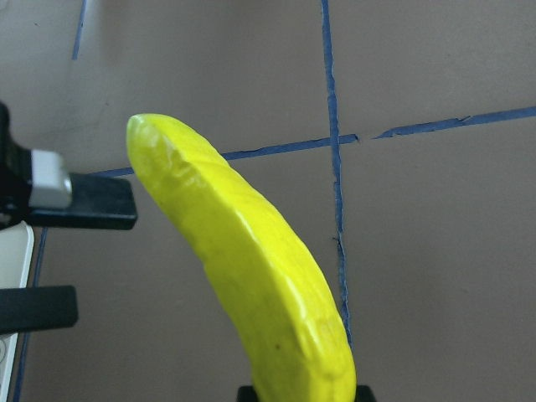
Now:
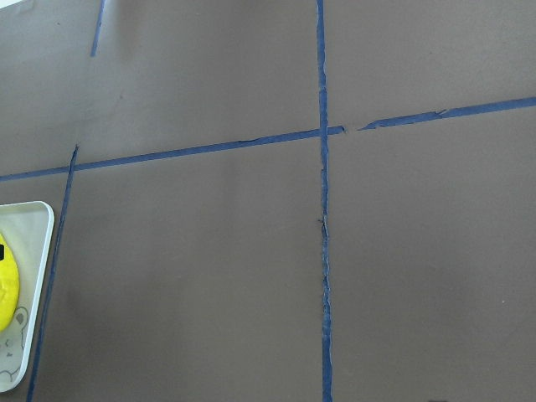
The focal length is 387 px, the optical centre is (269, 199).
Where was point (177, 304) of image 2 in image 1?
[175, 334]
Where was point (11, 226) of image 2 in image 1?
out of view
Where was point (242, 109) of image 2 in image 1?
[243, 116]
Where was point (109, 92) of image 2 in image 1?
[93, 98]
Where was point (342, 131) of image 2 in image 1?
[356, 139]
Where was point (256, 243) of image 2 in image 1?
hidden
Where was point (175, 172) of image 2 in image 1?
hidden
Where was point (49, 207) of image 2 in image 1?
[29, 227]
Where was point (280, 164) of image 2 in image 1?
[287, 176]
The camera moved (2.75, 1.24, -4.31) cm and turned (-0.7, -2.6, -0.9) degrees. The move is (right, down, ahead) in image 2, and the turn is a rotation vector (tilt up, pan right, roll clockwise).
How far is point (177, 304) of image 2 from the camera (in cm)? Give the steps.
Match in image 1: (175, 334)
Lens distortion: small
Without the rotation = (175, 334) rotated by (0.7, 2.6, 0.9) degrees = (192, 326)
Shift in y = 326 - 304 = 22 px
Pixels from centre = 326 - 199 = 127 px
Depth = (focal length * move down - pixels from centre * move ahead) / shift = (387 * 1.24 - 127 * (-4.31)) / 22 = (479.88 - (-547.37)) / 22 = 1027.25 / 22 = 46.7 cm
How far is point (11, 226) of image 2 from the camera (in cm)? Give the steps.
Match in image 1: out of view, so can't triangulate
Depth ~ 61.1 cm
